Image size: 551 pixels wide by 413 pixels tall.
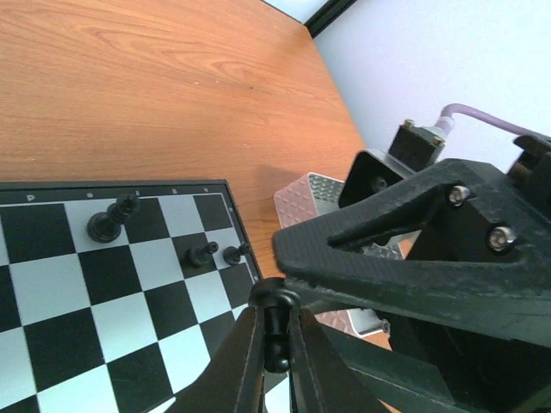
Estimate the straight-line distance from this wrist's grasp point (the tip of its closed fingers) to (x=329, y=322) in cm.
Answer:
23.2

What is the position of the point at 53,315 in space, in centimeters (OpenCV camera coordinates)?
(-11.2, 5.5, 17.1)

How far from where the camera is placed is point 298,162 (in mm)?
449

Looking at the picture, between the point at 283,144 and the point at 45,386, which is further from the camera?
the point at 283,144

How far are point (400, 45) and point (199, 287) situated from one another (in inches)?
25.84

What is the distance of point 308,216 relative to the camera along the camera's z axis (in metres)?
0.339

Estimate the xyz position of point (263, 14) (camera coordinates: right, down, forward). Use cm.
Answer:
(-1.7, -33.5, 58.0)

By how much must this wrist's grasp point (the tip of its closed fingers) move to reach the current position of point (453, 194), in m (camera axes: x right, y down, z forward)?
(0.058, -0.039, 0.016)

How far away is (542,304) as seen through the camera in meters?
0.075

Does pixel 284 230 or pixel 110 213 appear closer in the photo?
pixel 284 230

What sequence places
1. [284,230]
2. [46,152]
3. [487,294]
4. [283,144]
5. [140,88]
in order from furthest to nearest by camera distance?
1. [283,144]
2. [140,88]
3. [46,152]
4. [284,230]
5. [487,294]

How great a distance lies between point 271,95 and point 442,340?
41.2 centimetres

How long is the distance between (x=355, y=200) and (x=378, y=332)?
10.99 inches

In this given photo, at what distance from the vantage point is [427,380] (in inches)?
4.23

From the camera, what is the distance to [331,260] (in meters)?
0.088

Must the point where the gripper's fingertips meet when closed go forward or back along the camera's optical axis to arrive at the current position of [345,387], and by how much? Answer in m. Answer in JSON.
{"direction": "back", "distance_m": 0.040}

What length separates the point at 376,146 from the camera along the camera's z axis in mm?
725

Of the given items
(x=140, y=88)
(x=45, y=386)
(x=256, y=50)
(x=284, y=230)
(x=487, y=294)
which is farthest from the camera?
(x=256, y=50)

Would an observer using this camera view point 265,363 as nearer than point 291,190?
Yes

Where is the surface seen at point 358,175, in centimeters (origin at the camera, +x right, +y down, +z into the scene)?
(4.7, -1.7, 18.5)

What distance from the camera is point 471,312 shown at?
0.081m

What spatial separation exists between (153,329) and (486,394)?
17.2 centimetres

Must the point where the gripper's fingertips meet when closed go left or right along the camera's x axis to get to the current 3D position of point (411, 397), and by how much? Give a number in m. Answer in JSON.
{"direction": "right", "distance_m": 0.042}

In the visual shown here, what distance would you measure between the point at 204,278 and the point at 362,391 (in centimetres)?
20.3

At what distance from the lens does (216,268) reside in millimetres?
258

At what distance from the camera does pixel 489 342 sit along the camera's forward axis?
109 mm

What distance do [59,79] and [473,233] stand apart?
0.284 m
